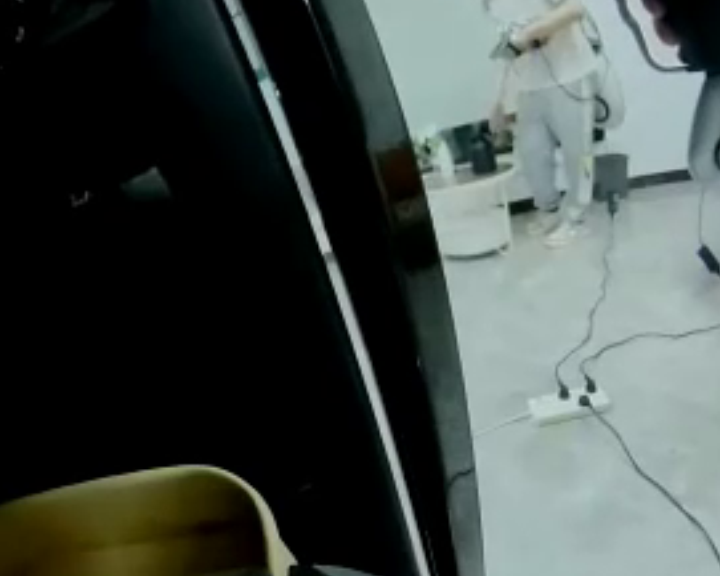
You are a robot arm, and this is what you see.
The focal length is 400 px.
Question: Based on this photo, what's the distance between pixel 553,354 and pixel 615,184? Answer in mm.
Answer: 2081 mm

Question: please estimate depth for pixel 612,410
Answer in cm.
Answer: 106.6 cm

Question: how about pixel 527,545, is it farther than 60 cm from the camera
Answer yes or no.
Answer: Yes

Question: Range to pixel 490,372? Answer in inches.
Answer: 54.4 in

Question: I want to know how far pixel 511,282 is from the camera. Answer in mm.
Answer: 2000 mm

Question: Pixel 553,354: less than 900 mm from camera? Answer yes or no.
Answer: No

